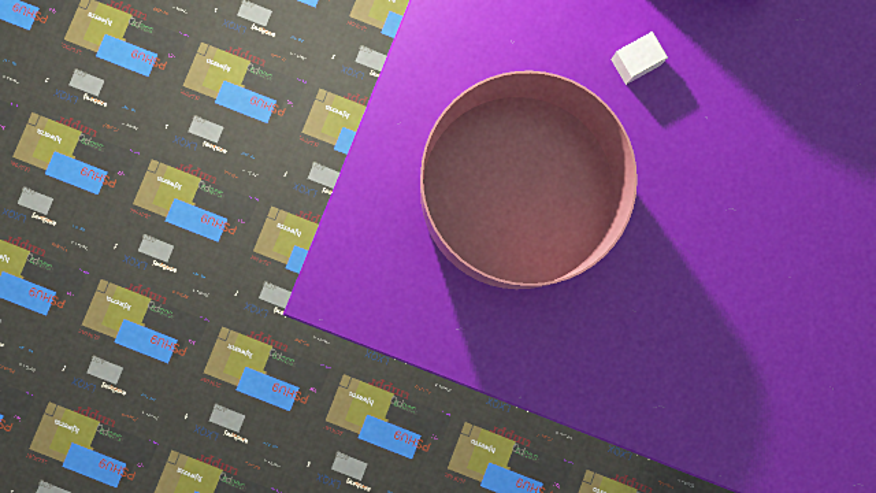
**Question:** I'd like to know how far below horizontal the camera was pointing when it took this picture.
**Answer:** 85 deg

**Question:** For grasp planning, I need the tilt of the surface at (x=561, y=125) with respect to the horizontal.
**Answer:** 0 deg

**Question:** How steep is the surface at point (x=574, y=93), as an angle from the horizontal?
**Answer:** 90 deg

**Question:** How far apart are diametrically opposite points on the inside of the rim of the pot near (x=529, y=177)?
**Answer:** 174mm

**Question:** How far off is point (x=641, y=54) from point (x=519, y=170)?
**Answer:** 149mm

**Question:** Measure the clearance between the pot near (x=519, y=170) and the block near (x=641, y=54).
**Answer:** 52mm

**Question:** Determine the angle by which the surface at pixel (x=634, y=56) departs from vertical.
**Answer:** 90 deg

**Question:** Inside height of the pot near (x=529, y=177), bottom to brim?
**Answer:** 82mm

